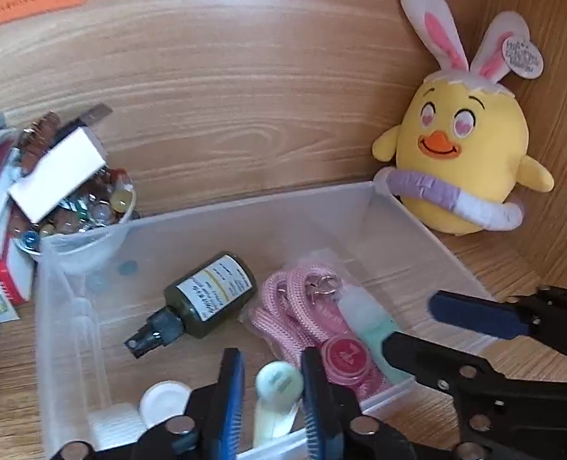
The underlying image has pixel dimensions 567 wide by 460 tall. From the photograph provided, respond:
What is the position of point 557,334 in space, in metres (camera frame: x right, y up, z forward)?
(0.133, -0.045, 0.125)

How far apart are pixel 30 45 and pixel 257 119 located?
0.23 meters

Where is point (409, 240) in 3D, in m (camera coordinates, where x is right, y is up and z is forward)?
(0.096, -0.006, 0.257)

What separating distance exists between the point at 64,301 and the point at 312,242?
0.20 meters

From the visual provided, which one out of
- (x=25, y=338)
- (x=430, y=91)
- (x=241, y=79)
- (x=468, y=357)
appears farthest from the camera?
(x=430, y=91)

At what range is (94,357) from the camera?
199 mm

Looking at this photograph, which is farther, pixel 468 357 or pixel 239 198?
pixel 239 198

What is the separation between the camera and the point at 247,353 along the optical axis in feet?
0.74

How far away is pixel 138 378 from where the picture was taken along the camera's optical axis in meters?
0.20

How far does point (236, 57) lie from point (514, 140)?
0.27 m

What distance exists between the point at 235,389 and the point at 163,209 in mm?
285

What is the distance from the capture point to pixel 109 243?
0.672 ft

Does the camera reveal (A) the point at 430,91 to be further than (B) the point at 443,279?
Yes

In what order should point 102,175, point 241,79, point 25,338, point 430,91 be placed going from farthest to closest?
1. point 430,91
2. point 241,79
3. point 102,175
4. point 25,338

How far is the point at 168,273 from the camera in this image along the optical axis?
0.803ft

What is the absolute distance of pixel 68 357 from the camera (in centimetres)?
16.3

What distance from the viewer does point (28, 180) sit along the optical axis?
0.20m

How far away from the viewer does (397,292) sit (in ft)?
0.92

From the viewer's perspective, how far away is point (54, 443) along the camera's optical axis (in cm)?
9.5

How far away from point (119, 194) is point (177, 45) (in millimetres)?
136

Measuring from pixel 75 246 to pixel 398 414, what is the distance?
23.9 cm

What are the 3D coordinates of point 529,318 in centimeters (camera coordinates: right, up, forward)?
(12.2, -4.0, 13.8)

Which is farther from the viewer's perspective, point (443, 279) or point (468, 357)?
point (443, 279)
